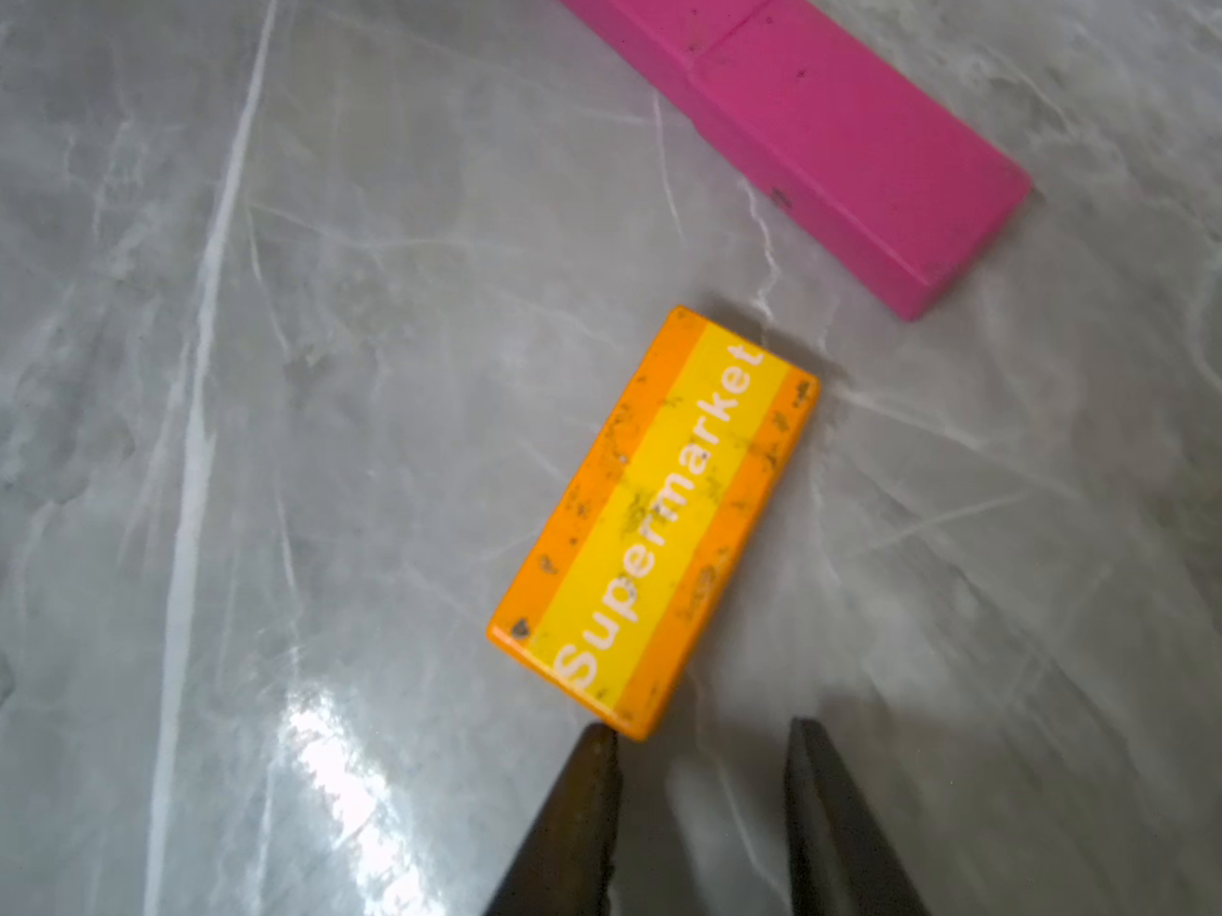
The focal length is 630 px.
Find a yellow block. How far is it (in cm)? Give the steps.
Position in the image: (611, 597)
Edge pixels: (575, 476), (735, 564)
Size in pixels = √((735 - 575)² + (564 - 476)²) = 183 px
True size ≈ 2.8 cm
Depth = focal length × true size / size in pixels = 630 × 2.8 / 183 = 9.6 cm
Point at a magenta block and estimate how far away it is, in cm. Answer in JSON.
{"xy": [889, 180], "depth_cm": 11.0}
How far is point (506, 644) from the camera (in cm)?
9.1
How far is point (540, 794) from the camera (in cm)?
9.9
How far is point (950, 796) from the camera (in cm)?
9.7
